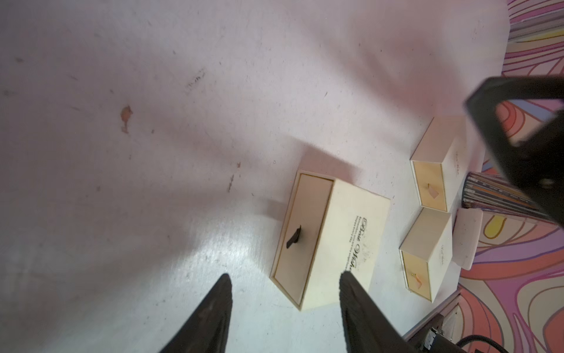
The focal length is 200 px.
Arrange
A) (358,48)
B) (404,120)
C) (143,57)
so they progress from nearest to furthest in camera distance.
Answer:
(143,57)
(358,48)
(404,120)

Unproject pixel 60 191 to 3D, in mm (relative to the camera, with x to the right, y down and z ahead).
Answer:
(-86, 6, 76)

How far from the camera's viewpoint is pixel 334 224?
127mm

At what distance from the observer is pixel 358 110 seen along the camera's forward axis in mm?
179

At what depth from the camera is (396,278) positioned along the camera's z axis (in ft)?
0.940

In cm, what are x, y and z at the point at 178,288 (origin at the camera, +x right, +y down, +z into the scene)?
(-5.7, 5.8, 10.7)

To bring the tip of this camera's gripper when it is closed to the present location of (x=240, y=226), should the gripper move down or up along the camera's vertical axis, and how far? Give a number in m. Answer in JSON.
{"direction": "up", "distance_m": 0.019}

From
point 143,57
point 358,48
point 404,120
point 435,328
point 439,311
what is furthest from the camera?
point 439,311

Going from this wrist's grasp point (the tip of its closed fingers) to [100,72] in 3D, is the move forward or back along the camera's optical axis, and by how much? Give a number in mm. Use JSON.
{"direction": "back", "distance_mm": 17}

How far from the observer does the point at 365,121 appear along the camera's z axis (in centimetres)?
18.8

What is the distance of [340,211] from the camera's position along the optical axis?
0.421 feet

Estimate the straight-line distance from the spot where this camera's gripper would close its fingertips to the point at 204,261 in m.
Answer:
0.049

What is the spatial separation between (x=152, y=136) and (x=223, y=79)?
0.045 metres

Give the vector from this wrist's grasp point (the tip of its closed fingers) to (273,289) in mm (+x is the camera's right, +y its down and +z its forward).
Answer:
(-8, 31, 53)

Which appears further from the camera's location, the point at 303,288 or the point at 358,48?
the point at 358,48

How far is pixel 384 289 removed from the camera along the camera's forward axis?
26.8cm

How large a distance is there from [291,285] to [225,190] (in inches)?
2.90

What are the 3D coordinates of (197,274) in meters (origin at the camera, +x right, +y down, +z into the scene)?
(-0.049, 0.054, 0.113)

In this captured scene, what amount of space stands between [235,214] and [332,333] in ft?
0.577

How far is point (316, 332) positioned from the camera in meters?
0.187

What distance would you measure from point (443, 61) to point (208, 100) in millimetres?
353

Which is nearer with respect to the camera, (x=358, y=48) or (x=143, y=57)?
(x=143, y=57)

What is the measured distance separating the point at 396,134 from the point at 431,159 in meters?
0.060

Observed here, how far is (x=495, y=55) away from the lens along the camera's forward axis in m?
0.483

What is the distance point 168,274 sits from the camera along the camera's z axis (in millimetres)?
103

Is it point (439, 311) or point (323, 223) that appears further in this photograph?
point (439, 311)

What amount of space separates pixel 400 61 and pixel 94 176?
269 mm
